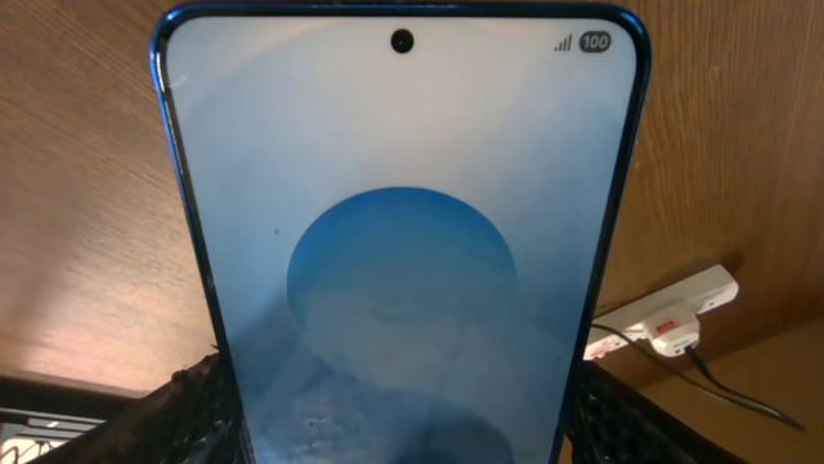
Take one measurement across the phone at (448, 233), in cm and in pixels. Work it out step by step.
Real size ≈ 7.4 cm
Edge pixels: (191, 233), (610, 233)
Size in the image = 610 - 191 = 419 px
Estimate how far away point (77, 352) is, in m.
0.318
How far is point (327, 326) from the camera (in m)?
0.082
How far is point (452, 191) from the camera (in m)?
0.071
